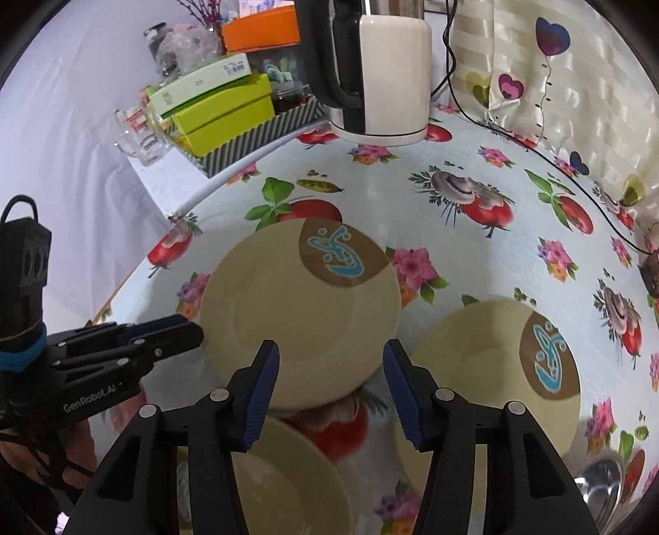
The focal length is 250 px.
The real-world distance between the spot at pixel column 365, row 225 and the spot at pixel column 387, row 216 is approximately 2.3 centimetres.
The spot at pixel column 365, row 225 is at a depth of 22.2 centimetres.
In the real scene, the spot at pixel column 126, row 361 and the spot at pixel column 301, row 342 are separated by 11.2 centimetres, point to point.
